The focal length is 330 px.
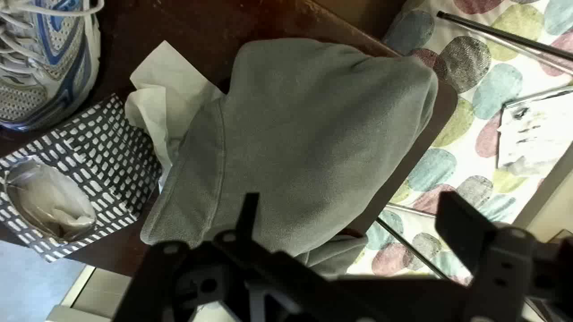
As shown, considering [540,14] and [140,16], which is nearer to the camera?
[140,16]

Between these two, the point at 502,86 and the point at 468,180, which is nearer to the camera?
the point at 502,86

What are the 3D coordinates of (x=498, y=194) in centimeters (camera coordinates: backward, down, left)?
(-98.8, 9.5, -62.8)

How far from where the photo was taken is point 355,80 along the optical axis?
35.3 centimetres

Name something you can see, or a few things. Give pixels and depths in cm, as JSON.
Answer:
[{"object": "white paper napkin", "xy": [184, 90], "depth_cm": 40.2}]

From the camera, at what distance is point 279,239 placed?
1.111 ft

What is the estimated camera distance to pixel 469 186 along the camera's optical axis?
0.968 m

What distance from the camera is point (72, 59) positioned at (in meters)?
0.337

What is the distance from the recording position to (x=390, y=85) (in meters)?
0.343

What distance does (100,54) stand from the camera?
0.376 meters

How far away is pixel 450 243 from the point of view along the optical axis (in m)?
0.149

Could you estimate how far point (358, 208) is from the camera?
1.217 feet

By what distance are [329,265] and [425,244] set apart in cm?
62.2

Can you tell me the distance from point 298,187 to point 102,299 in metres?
0.786

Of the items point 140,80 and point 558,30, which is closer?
point 140,80

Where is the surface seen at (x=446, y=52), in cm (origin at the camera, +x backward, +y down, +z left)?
(-84.3, -28.3, -40.3)

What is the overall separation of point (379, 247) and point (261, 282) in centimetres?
99.0

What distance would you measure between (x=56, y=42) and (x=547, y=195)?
2.024 feet
